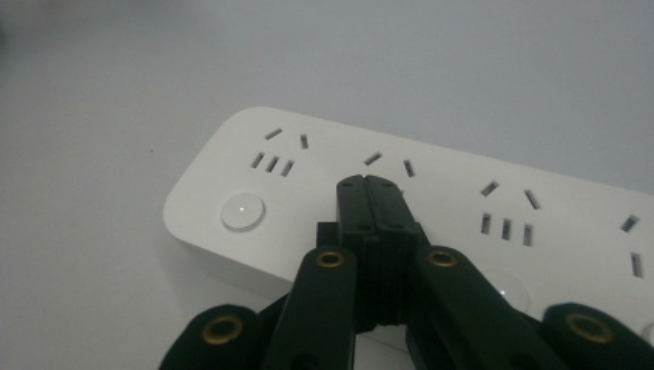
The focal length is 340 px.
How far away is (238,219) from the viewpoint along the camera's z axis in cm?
11.6

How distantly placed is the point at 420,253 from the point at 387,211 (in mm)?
14

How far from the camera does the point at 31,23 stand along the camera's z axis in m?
0.261

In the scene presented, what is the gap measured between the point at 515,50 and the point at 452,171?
14.4 cm

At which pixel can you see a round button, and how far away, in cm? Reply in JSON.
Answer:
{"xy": [242, 210], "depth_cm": 11.8}

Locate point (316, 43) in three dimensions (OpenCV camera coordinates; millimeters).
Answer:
(-6, -98, 230)

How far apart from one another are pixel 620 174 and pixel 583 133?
2.8 centimetres

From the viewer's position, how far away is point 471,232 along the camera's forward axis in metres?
0.111

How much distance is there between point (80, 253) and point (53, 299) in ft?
0.067

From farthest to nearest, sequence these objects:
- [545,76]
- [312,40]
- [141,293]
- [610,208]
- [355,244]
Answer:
[312,40] → [545,76] → [141,293] → [610,208] → [355,244]

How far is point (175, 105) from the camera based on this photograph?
0.657 feet

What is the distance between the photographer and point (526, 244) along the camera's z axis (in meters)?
0.109

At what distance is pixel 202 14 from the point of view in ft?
0.848

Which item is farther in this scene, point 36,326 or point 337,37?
point 337,37

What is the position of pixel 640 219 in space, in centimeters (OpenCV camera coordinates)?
(10.4, 1.1, 11.0)

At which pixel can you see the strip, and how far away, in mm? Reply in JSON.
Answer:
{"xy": [494, 191], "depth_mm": 119}

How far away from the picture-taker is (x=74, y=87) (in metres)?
0.215

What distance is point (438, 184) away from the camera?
0.402 feet

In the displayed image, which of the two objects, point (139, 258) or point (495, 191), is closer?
point (495, 191)
